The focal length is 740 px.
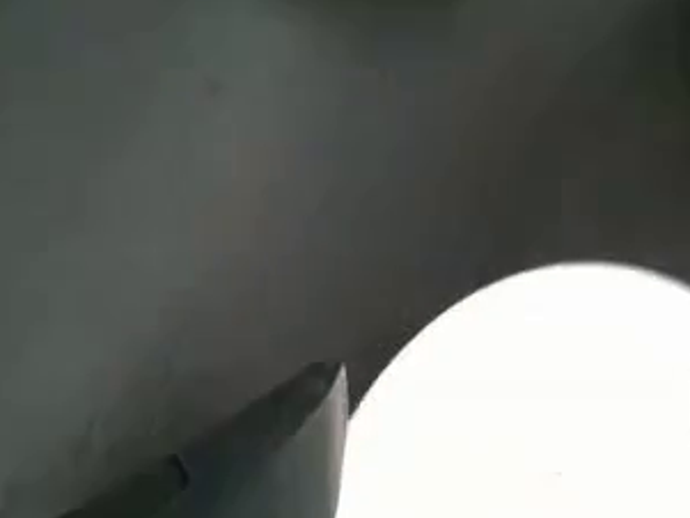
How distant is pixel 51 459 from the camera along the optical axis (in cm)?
21.9

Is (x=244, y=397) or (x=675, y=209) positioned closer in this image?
(x=244, y=397)

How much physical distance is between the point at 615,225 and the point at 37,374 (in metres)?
0.206

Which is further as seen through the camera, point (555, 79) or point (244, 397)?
point (555, 79)

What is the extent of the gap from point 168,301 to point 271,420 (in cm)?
15.8

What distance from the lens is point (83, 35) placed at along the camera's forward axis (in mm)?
250

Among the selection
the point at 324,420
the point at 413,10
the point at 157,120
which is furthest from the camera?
the point at 413,10

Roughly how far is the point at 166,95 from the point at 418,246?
9.7 centimetres

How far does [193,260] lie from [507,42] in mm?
148

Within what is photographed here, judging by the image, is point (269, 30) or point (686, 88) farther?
point (686, 88)

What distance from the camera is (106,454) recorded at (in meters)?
0.223

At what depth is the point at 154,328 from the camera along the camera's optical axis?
0.766 feet

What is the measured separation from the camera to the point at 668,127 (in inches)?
11.81

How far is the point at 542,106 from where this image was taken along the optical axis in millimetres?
286

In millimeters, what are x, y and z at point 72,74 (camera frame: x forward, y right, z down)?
(246, -83, -57)

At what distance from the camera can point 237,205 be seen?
249mm

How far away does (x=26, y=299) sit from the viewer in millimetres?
228

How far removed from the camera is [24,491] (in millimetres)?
216

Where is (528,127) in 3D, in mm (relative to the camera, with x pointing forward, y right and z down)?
(282, 72, -51)

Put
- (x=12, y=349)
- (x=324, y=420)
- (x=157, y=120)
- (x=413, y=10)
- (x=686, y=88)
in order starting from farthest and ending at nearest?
(x=686, y=88)
(x=413, y=10)
(x=157, y=120)
(x=12, y=349)
(x=324, y=420)

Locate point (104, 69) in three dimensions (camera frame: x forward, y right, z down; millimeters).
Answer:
(249, -75, -60)

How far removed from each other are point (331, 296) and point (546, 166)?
101 mm

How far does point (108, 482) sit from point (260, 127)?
12.0 centimetres
